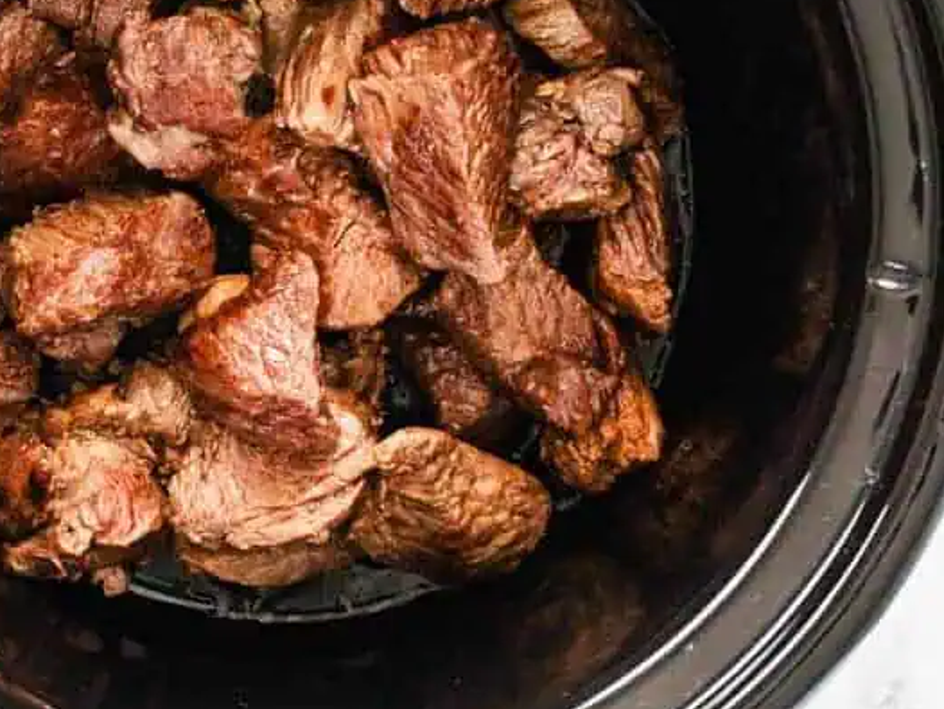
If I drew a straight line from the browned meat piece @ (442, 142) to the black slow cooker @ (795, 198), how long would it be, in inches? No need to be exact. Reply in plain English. Roughly 3 inches.
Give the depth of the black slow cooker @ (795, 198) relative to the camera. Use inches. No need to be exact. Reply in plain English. Its depth is about 25 inches.
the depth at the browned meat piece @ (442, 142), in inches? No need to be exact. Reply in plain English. 25 inches or so.
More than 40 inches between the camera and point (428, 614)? no
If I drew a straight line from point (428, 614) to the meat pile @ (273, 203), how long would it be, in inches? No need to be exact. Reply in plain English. Close to 4 inches.
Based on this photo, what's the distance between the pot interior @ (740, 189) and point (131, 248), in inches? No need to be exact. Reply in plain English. The distance is about 5 inches.
